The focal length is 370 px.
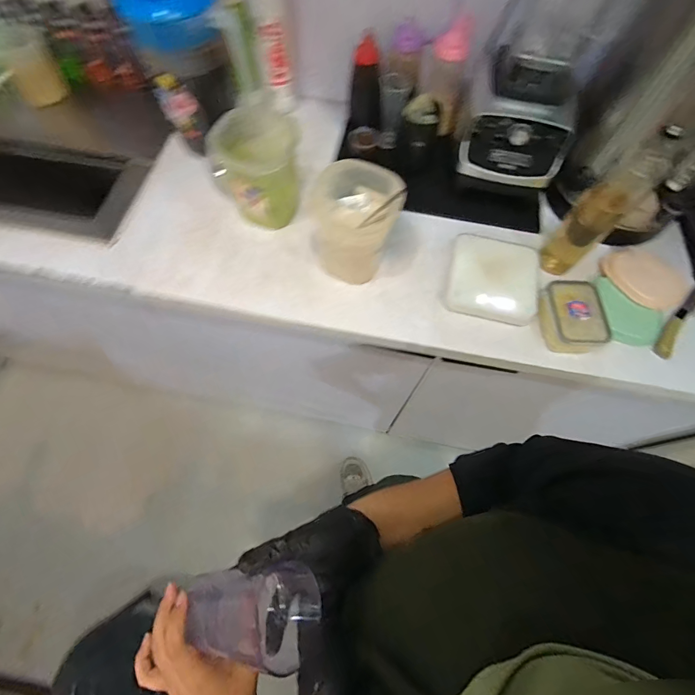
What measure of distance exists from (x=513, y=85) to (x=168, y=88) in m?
0.604

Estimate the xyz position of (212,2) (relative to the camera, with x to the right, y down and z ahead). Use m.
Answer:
(-0.219, -0.560, 0.613)

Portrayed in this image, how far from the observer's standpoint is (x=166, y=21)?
1.999ft

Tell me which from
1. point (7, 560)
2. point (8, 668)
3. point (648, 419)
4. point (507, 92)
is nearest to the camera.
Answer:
point (507, 92)

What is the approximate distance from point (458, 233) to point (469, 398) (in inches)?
13.65

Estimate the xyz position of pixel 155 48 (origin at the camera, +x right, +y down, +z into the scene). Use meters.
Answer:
(-0.322, -0.503, 0.634)

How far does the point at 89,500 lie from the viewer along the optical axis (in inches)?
55.12

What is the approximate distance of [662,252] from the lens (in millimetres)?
798

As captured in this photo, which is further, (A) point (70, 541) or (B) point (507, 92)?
(A) point (70, 541)

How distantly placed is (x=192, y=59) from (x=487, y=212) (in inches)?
24.39

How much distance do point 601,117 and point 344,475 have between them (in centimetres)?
120.0

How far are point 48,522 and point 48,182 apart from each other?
122.4cm

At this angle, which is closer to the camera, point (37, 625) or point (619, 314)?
point (619, 314)

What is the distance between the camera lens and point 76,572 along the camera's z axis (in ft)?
4.383

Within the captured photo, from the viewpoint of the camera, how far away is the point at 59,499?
1404 mm

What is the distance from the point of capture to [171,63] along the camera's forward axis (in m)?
0.647

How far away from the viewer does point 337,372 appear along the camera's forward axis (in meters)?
0.899

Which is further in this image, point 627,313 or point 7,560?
point 7,560

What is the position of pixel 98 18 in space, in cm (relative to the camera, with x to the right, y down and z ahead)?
(-51.9, -68.4, 78.8)

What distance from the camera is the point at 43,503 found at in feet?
4.587

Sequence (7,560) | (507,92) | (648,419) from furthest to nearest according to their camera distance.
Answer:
(7,560), (648,419), (507,92)

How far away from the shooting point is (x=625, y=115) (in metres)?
0.650

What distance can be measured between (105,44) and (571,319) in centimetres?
112.6
